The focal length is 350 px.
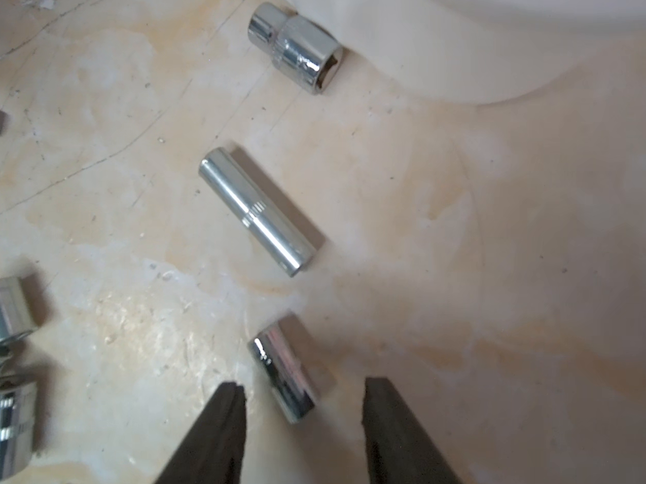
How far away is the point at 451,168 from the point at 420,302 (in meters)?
0.042

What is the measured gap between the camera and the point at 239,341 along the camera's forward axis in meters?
0.118

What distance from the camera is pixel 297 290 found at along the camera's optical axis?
4.63 inches

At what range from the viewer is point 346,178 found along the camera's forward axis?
0.118 metres

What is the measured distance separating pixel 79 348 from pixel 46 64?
0.335 feet

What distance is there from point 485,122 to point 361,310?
0.071 metres

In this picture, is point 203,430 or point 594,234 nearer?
point 203,430

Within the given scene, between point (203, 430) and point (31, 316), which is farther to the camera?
point (31, 316)

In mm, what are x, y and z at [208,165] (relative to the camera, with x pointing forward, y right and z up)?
(109, -38, 24)

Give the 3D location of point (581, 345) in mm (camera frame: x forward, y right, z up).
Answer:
(114, 78, -29)

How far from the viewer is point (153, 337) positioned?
0.390 feet

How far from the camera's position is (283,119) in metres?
0.119

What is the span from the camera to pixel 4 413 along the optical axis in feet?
0.350

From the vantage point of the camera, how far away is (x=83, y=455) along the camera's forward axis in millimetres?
119

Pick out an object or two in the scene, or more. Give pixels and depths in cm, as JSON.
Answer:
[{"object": "short socket", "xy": [286, 371], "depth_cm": 11.3}, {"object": "stepped socket", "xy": [294, 46], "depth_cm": 10.4}]

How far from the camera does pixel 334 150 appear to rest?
118 millimetres

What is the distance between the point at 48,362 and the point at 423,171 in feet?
0.477
